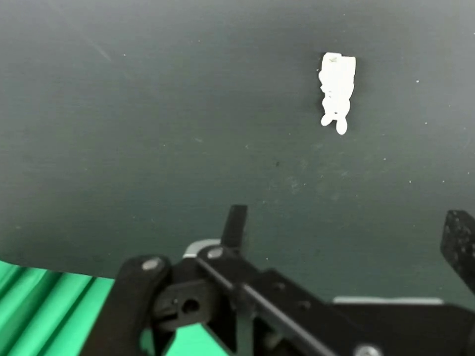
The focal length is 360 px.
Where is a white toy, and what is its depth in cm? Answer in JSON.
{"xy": [338, 66], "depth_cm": 41.3}
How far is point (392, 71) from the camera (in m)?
0.435
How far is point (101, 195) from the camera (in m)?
0.595
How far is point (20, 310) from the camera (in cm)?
88.1
